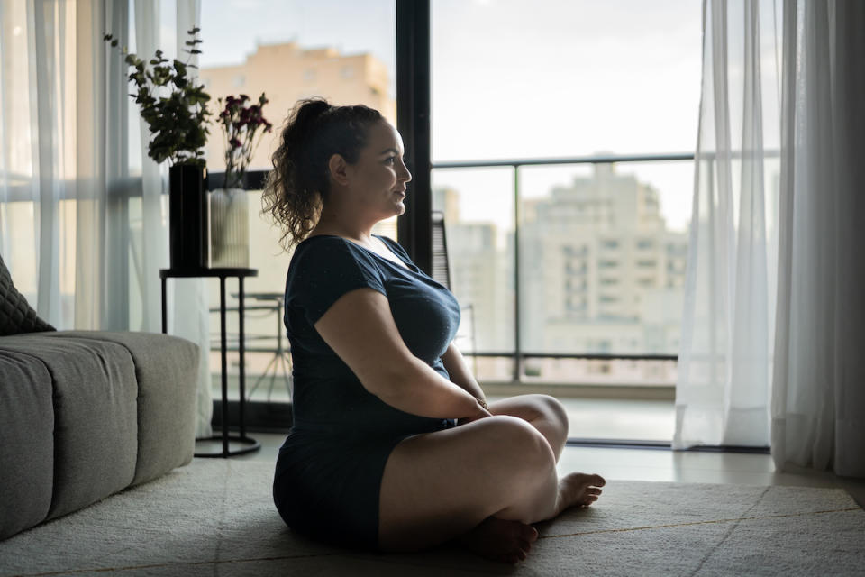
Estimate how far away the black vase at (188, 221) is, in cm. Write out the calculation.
Endpoints: (189, 160), (188, 270)
Actual size ≈ 36.6 cm
Size in the image = √((189 - 188)² + (270 - 160)²) = 110 px
Focal length ≈ 780 px
Depth = focal length × actual size / size in the image = 780 × 36.6 / 110 = 259.5 cm
